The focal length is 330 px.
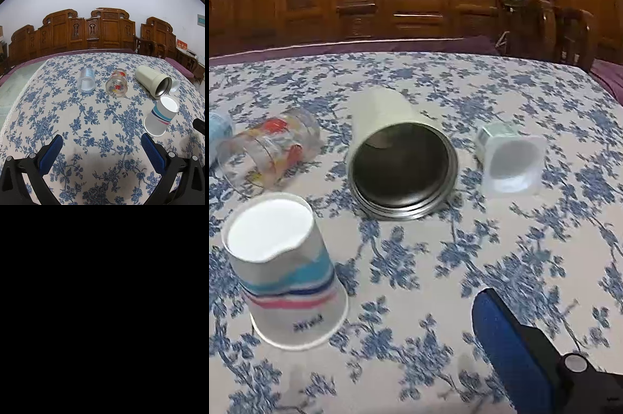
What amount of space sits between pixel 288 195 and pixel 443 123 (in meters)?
0.288

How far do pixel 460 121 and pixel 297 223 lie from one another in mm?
318

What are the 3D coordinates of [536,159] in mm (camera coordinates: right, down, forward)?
(117, -44, 302)

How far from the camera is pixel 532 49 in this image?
80.5 centimetres

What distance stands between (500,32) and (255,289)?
1302 millimetres

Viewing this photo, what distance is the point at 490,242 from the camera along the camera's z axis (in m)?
0.273

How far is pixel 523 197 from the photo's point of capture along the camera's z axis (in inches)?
12.63

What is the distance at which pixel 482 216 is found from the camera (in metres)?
0.297

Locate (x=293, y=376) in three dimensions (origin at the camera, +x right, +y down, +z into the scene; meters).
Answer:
(-0.072, 0.108, 0.179)

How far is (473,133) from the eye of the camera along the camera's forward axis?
0.408 metres

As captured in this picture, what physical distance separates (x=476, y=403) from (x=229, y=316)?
0.594ft

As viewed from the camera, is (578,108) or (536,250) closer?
(536,250)

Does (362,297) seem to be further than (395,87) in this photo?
No

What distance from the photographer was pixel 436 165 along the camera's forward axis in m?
0.293

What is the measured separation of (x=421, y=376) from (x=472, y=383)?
1.29 inches

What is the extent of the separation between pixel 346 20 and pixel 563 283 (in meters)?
1.296

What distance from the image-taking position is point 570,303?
0.230 m

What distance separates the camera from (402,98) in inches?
12.28

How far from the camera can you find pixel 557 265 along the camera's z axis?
257mm

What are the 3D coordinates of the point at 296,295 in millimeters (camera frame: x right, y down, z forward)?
(-63, 49, 167)

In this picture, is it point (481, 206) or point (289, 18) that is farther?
point (289, 18)

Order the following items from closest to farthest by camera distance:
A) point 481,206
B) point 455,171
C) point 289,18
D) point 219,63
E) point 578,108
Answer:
point 455,171 → point 481,206 → point 578,108 → point 219,63 → point 289,18

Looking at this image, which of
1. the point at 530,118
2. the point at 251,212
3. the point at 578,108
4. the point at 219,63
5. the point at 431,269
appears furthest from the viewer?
the point at 219,63
